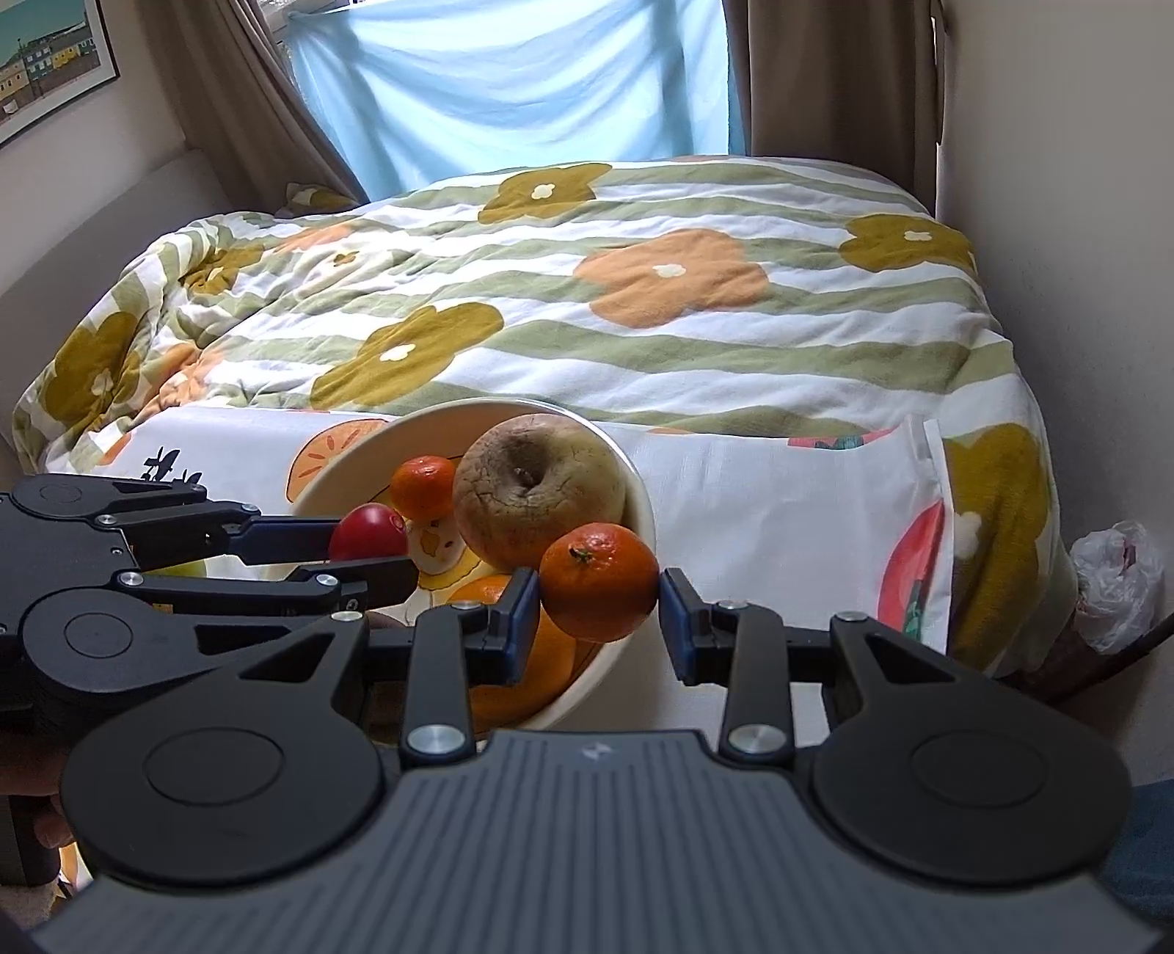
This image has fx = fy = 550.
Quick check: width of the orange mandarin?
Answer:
~3.1 cm
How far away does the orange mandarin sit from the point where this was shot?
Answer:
~13.3 cm
